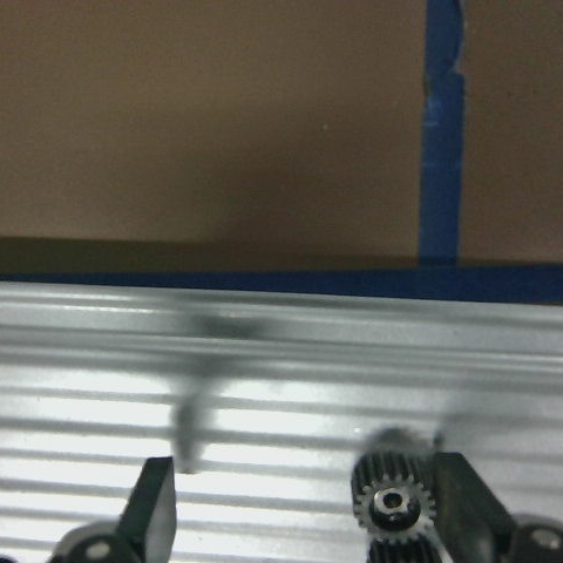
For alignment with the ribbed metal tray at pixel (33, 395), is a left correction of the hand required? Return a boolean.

True

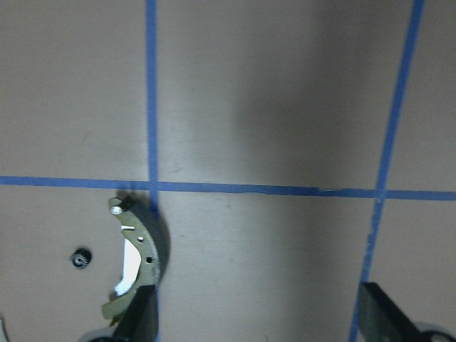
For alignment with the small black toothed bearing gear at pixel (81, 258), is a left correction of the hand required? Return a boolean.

True

